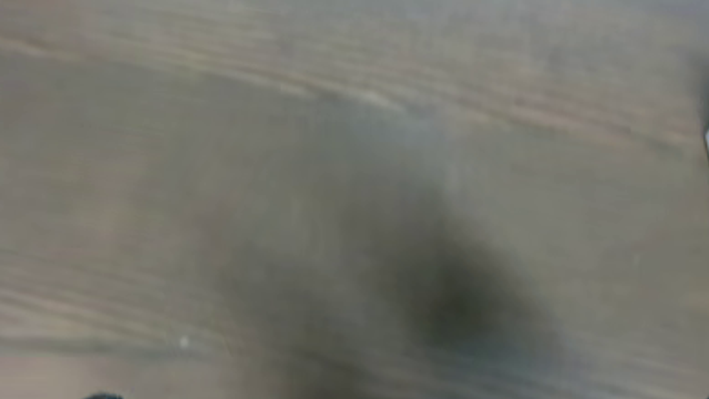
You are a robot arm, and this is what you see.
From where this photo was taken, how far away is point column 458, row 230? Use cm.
approx. 34.1 centimeters

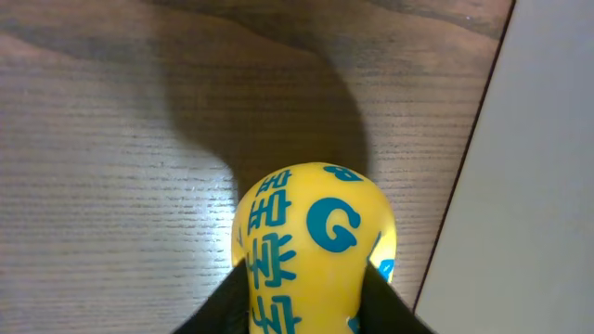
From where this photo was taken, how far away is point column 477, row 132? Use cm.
approx. 13.0 centimeters

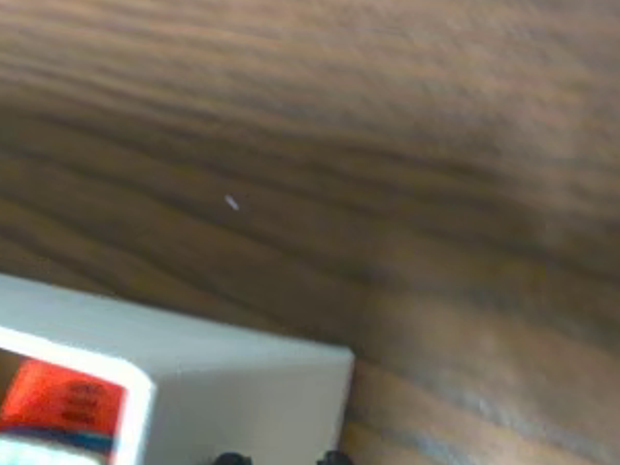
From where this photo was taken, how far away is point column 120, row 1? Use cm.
approx. 20.6 centimeters

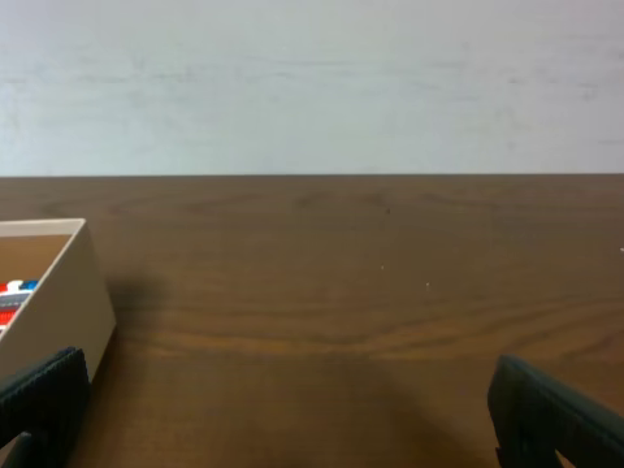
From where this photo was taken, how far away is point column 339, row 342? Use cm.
approx. 33.3 centimeters

